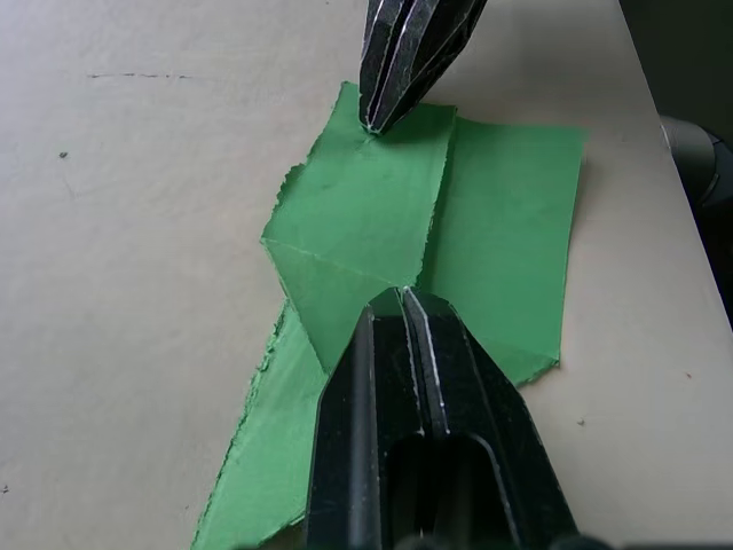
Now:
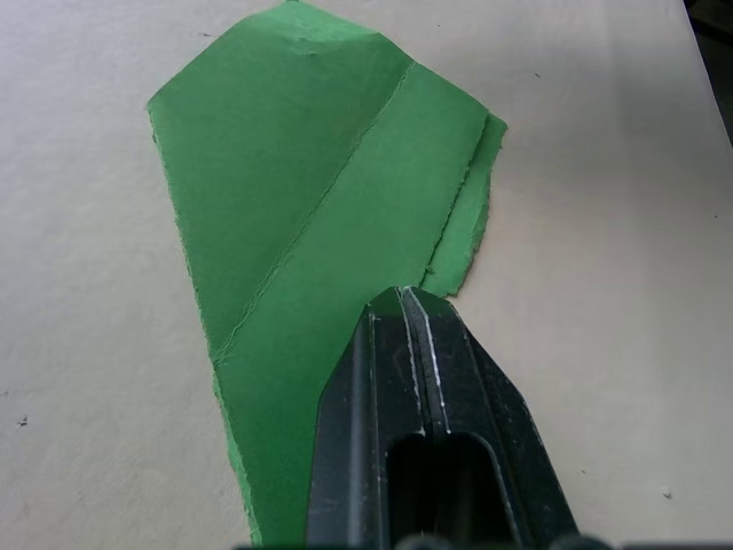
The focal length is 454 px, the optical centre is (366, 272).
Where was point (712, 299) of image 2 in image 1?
[621, 221]
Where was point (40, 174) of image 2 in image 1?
out of view
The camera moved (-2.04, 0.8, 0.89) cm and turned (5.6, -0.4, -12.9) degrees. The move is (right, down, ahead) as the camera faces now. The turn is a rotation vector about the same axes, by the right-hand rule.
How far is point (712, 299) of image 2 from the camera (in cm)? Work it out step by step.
In image 1: (621, 221)
Lens distortion: small
Corrected for the turn = (621, 221) rotated by (-5.6, 0.4, 12.9) degrees = (625, 324)
Parallax in x = 625 - 712 = -87 px
Pixels from centre = 625 - 366 = 259 px
Depth = (focal length × move right - pixels from centre × move ahead) / parallax = (454 × (-2.04) - 259 × 0.89) / (-87) = (-926.16 - 230.51) / (-87) = -1156.67 / (-87) = 13.3 cm
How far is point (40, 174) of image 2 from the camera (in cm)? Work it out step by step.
In image 1: out of view, so can't triangulate
Estimated depth ≈ 10.5 cm
